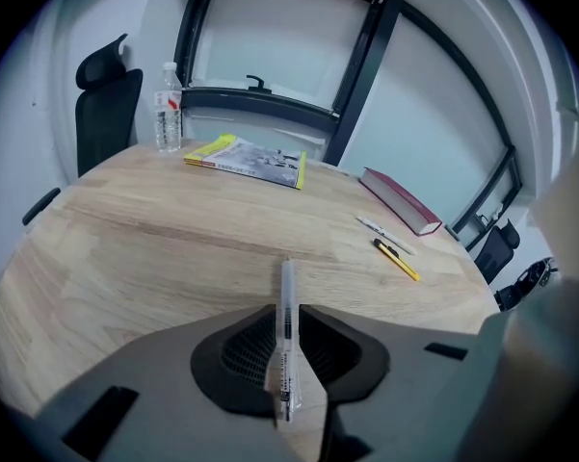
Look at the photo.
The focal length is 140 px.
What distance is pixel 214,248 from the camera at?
That's 0.143m.
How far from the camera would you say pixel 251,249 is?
Estimated at 0.155m.
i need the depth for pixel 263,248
I'd estimate 0.161m.
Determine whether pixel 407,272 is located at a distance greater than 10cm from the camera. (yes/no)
yes
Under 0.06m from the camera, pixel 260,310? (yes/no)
no
